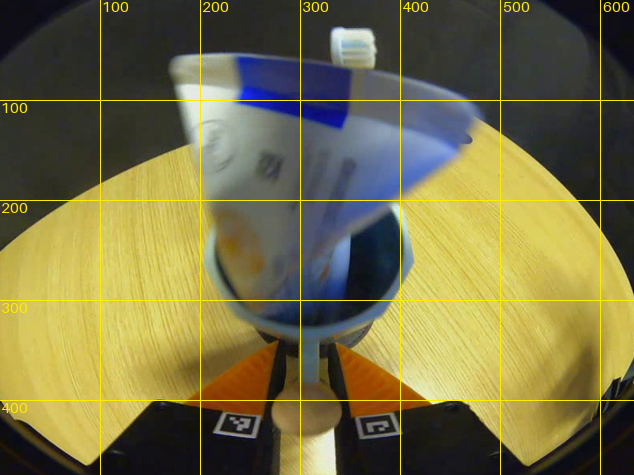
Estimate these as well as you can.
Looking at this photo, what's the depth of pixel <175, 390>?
184 mm
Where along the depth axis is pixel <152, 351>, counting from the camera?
208 mm
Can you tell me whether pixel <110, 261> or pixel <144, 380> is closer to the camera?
Pixel <144, 380>
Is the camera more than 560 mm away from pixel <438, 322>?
No
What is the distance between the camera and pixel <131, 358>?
199 mm
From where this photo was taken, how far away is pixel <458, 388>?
197 mm
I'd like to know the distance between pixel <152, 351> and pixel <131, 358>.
33 mm
